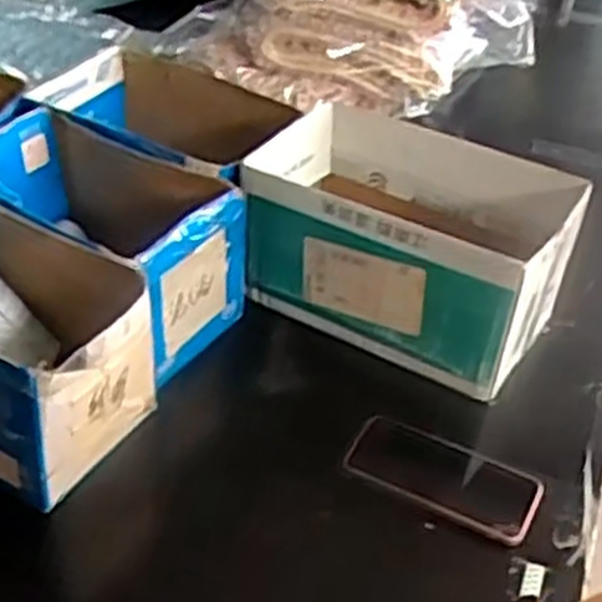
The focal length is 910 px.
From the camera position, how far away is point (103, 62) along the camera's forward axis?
1.129 meters

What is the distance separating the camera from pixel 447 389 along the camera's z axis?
911 millimetres

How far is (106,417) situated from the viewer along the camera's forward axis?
30.10 inches

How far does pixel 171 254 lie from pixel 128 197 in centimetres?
19.6

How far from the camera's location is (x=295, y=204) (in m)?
0.905

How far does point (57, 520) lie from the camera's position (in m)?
0.754

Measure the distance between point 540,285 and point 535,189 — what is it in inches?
5.18

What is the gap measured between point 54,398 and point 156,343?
15.2cm

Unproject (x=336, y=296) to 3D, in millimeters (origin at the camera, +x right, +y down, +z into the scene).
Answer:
(36, -4, 937)

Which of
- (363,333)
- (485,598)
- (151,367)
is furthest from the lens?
(363,333)

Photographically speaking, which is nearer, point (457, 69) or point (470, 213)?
point (470, 213)

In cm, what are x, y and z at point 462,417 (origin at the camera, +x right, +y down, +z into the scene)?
(15.9, 11.6, 91.3)

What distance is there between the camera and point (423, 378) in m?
0.919

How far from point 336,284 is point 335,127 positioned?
7.84 inches

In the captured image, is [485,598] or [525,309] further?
[525,309]

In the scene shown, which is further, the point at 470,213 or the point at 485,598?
the point at 470,213

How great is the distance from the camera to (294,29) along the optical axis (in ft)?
4.236

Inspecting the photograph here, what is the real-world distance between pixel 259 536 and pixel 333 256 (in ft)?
0.980

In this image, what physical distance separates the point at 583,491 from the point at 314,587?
0.273 m

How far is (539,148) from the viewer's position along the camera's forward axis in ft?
4.393

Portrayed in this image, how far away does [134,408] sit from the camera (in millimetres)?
816

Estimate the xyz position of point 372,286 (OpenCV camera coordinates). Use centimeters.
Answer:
(6.9, -1.3, 90.4)

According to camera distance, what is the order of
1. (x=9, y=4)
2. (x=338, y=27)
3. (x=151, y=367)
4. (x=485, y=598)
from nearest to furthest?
1. (x=485, y=598)
2. (x=151, y=367)
3. (x=338, y=27)
4. (x=9, y=4)
